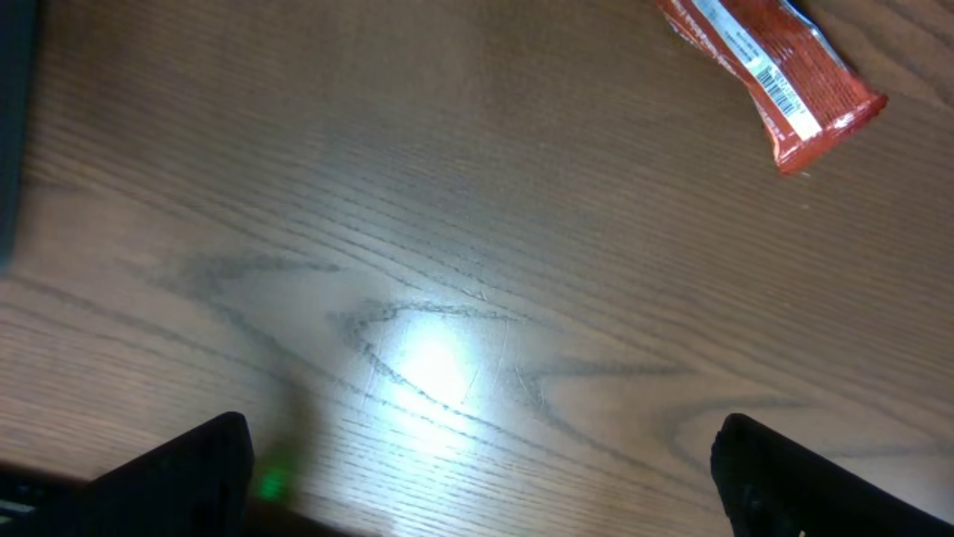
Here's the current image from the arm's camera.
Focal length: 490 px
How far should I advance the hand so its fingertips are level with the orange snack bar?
179 mm.
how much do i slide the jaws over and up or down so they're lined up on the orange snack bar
The offset is 167 mm to the right and 42 mm up.
